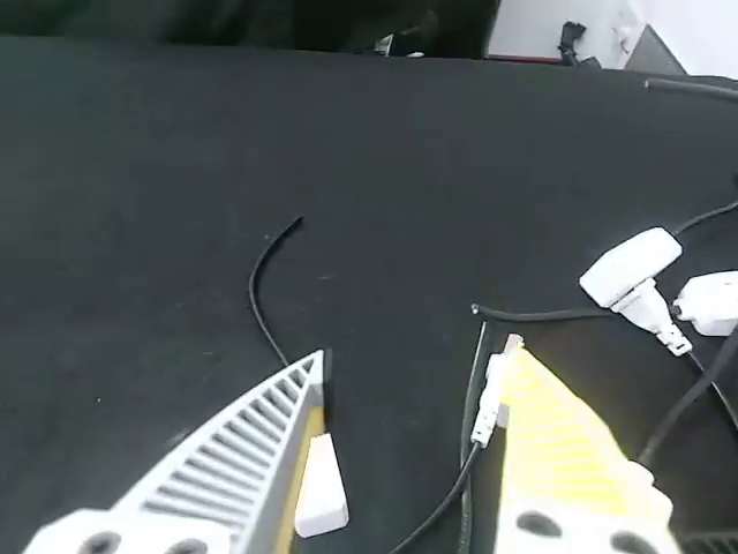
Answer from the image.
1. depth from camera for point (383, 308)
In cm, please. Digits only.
26.5
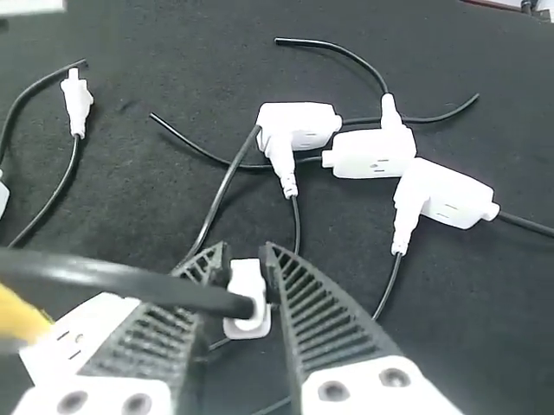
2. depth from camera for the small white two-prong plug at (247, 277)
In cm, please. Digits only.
12.6
